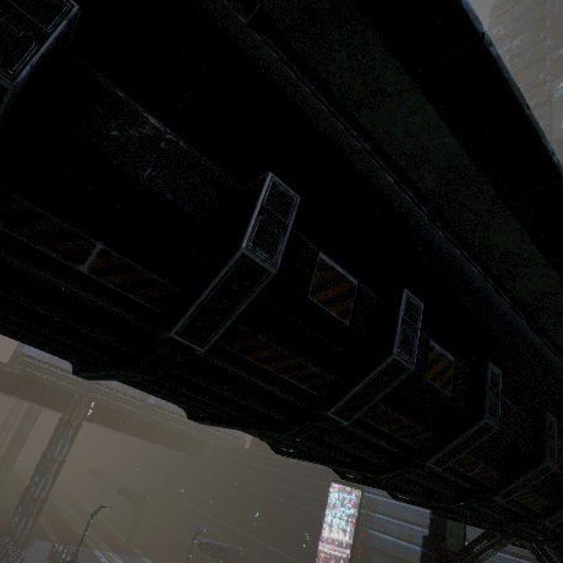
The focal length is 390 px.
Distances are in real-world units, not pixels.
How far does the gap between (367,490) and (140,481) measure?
32.4 m

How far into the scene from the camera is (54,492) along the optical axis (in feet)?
172

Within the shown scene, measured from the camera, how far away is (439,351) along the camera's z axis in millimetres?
3279

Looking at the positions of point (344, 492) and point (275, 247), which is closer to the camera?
point (275, 247)

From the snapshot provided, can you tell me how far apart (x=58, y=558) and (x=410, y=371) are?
34.8m

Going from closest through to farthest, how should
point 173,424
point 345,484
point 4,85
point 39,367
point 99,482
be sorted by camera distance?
point 4,85 < point 345,484 < point 39,367 < point 173,424 < point 99,482

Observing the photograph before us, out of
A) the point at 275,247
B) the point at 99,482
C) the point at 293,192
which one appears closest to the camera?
the point at 275,247

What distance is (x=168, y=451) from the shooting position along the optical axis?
142ft

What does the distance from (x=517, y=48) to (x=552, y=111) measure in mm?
11993

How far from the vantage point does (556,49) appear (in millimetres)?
53092

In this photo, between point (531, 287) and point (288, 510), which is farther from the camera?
point (288, 510)

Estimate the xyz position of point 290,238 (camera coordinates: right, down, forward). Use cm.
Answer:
(4, -25, 240)

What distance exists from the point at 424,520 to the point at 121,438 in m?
47.1

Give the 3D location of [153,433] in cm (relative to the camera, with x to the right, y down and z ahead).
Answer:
(-1220, 1446, 3535)

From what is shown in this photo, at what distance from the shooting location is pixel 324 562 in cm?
2344

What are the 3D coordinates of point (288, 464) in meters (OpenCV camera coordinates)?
(0.41, 14.19, 29.41)

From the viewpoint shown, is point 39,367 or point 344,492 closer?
point 344,492

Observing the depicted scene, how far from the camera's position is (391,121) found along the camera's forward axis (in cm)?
285

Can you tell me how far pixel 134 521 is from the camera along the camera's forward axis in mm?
39687

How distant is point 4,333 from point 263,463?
3197cm

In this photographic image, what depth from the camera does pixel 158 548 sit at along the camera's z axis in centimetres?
3574

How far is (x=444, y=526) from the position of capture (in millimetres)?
7919

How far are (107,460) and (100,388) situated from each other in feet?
100
